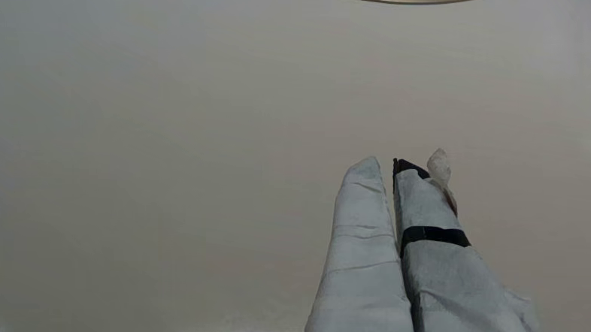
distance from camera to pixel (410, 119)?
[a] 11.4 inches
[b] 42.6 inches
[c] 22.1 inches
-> [a] 11.4 inches
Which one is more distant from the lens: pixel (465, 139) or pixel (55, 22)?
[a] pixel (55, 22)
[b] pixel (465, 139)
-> [a] pixel (55, 22)
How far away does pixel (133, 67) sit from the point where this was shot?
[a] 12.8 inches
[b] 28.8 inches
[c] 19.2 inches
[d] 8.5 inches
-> [a] 12.8 inches
